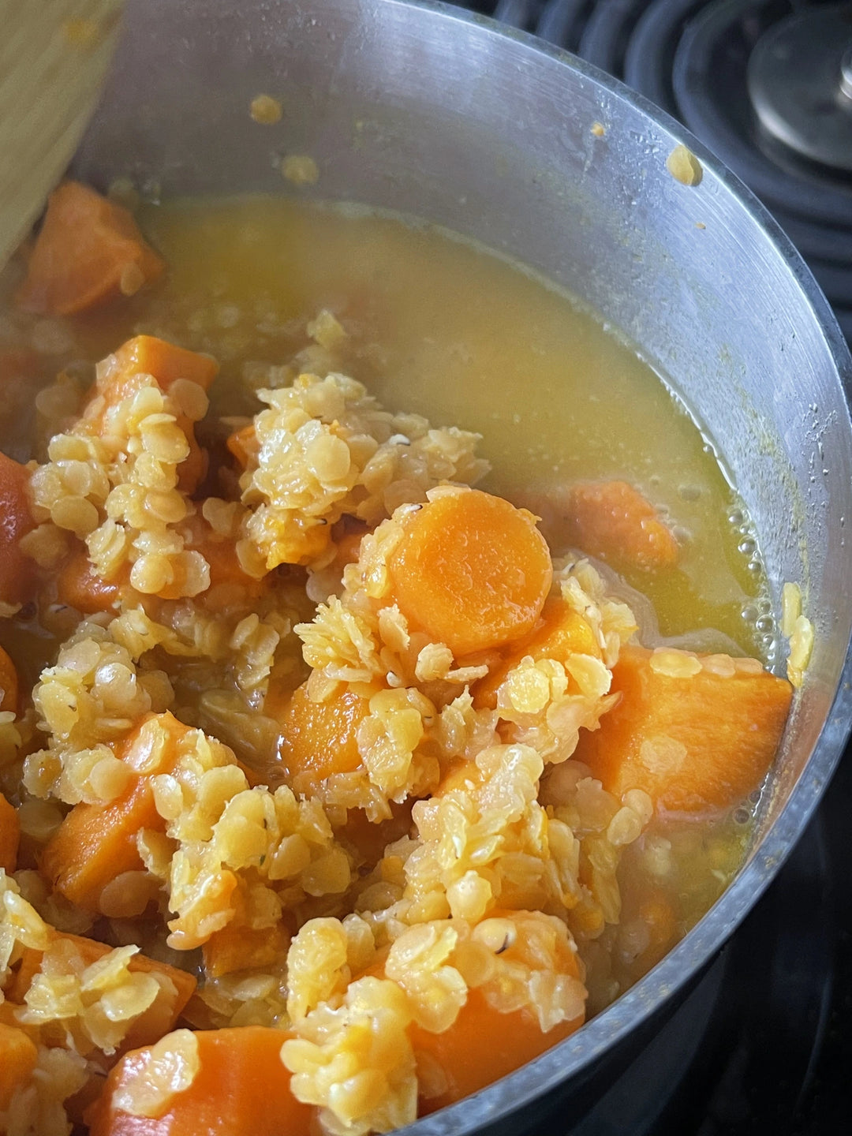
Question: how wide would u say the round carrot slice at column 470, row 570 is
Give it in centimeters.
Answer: 2.5 centimeters.

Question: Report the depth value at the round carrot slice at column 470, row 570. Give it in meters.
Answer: 0.262 meters.

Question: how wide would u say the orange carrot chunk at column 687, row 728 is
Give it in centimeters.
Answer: 3.2 centimeters.

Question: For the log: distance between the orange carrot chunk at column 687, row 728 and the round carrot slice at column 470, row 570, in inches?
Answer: 1.6 inches.

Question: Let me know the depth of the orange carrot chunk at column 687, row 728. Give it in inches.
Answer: 10.0 inches.

